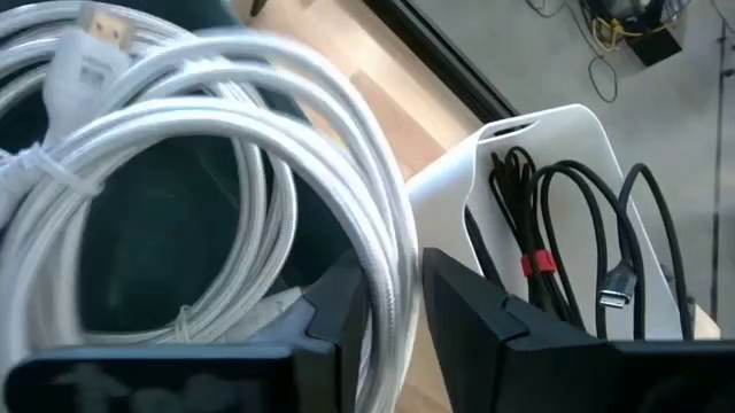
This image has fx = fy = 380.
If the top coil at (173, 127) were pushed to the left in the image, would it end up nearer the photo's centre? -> no
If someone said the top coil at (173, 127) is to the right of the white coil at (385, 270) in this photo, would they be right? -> no
